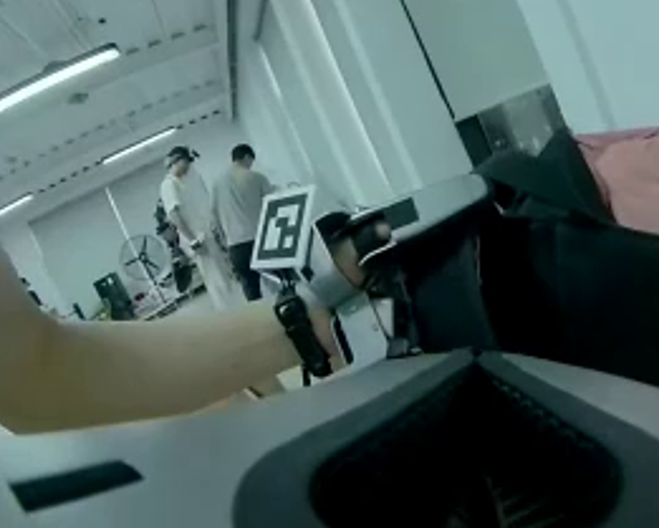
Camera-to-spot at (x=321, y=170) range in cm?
about 366.8 centimeters
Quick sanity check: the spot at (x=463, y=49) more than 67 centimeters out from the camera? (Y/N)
Y
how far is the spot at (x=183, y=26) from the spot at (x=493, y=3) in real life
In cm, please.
about 387.4 centimeters
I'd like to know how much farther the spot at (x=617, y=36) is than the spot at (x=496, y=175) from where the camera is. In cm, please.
about 19.3 centimeters
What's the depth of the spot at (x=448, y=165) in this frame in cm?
about 142.3 centimeters
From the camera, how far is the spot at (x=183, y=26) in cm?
about 367.7 centimeters
